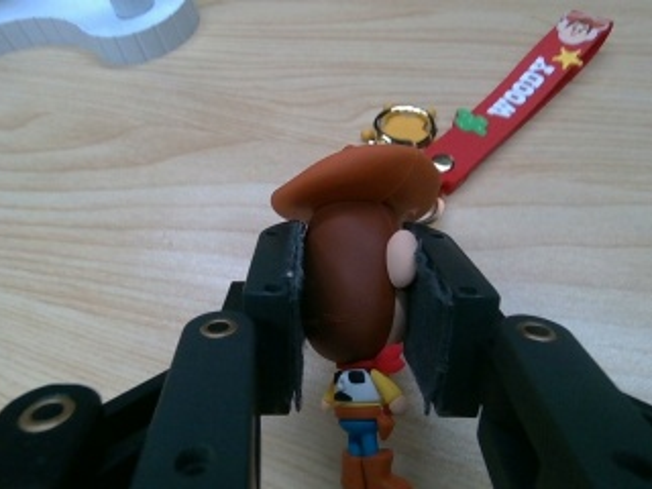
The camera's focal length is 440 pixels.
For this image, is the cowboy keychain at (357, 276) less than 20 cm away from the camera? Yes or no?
Yes

